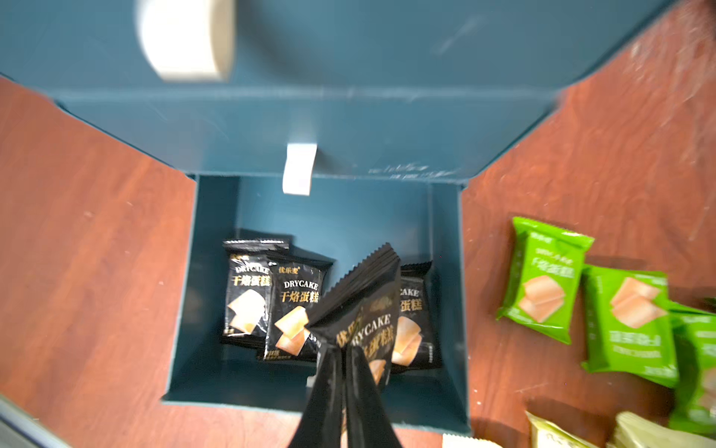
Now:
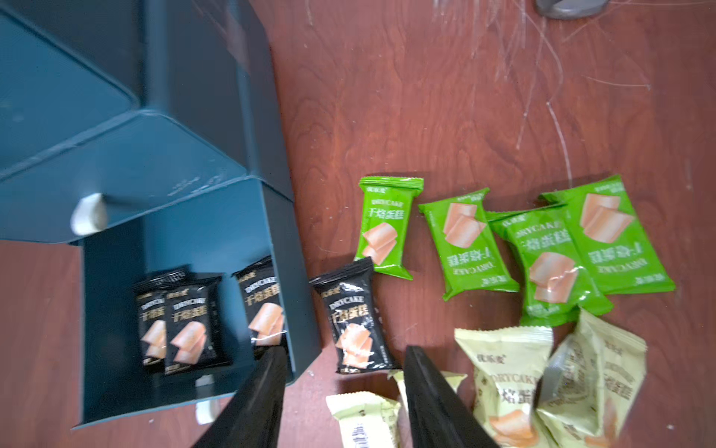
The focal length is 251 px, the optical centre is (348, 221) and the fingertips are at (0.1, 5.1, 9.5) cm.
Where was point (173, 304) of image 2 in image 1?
[283, 280]
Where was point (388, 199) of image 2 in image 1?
[553, 251]
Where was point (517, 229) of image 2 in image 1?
[696, 328]
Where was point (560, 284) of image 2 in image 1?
out of view
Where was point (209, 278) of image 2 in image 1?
[318, 261]
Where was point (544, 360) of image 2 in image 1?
out of view
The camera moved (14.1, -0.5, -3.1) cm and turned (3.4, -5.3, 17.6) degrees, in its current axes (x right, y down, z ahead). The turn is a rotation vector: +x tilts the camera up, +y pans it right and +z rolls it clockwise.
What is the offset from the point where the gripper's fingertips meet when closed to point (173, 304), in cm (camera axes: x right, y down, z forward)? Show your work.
Same point in image 1: (283, 280)
Lens distortion: small
Without the rotation = (283, 280) rotated by (-3.4, 5.3, -17.6) degrees = (329, 308)
Parallax in x = 329 - 173 = 156 px
Pixels from centre = 329 - 348 = -19 px
Depth = (focal length * move right - pixels from centre * move ahead) / parallax = (251 * 14.1 - (-19) * (-3.1)) / 156 = (3539.1 - 58.9) / 156 = 3480.2 / 156 = 22.3 cm
Right of the camera ~ -15.5 cm
Down from the camera ~ 6.9 cm
Offset = (right, down, depth) - fingertips = (-15.5, 6.9, 22.3) - (0.1, 5.1, 9.5) = (-15.6, 1.8, 12.8) cm
Between the fingers? no
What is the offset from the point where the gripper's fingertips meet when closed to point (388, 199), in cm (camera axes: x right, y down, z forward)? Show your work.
Same point in image 1: (553, 251)
Lens distortion: small
Without the rotation = (553, 251) rotated by (-3.4, 5.3, -17.6) degrees = (597, 196)
Parallax in x = 597 - 388 = 209 px
Pixels from centre = 597 - 348 = 249 px
Depth = (focal length * move right - pixels from centre * move ahead) / parallax = (251 * 14.1 - 249 * (-3.1)) / 209 = (3539.1 - (-771.9)) / 209 = 4311 / 209 = 20.6 cm
Right of the camera = (x - centre x) * depth / focal length = (388 - 348) * 20.6 / 251 = 3.3 cm
Down from the camera = (y - centre y) * depth / focal length = (199 - 221) * 20.6 / 251 = -1.8 cm
Offset = (right, down, depth) - fingertips = (3.3, -1.8, 20.6) - (0.1, 5.1, 9.5) = (3.2, -6.9, 11.1) cm
Between the fingers? no
